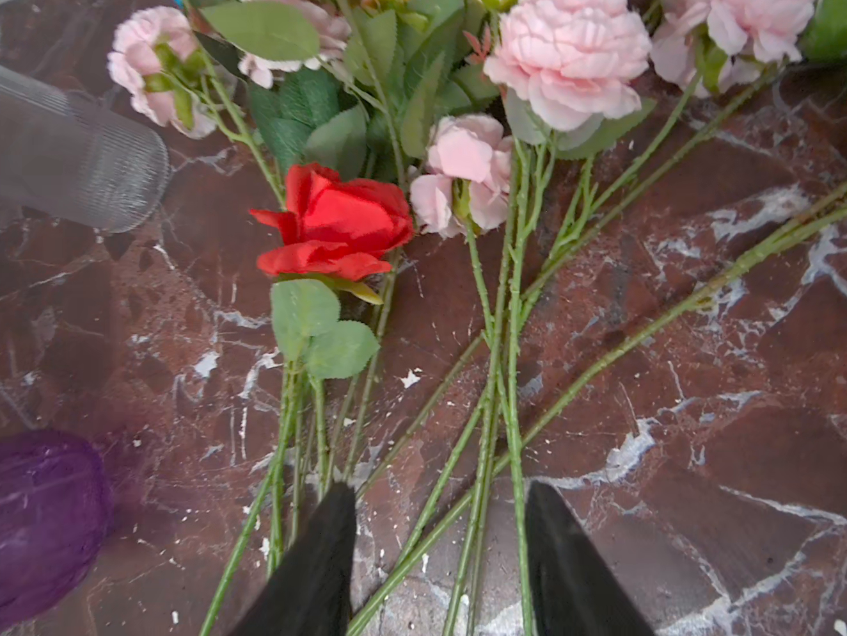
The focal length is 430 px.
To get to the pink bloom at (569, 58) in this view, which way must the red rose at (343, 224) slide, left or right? Right.
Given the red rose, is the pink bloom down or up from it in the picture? Up.
